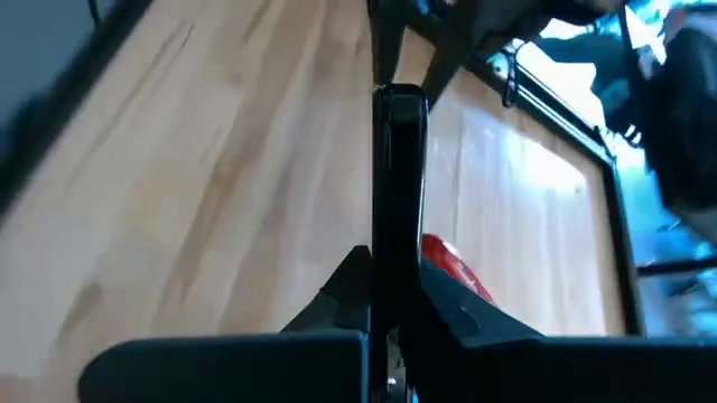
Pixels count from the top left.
Q: what depth is pixel (203, 280) at
A: ~272 mm
Q: what depth is pixel (518, 302) at
A: ~443 mm
Q: what depth is pixel (536, 81) at
A: ~615 mm
Q: what depth is pixel (550, 218) at
A: ~541 mm
Q: what depth is pixel (447, 216) at
A: ~428 mm
Q: what depth is pixel (94, 205) at
A: ~252 mm
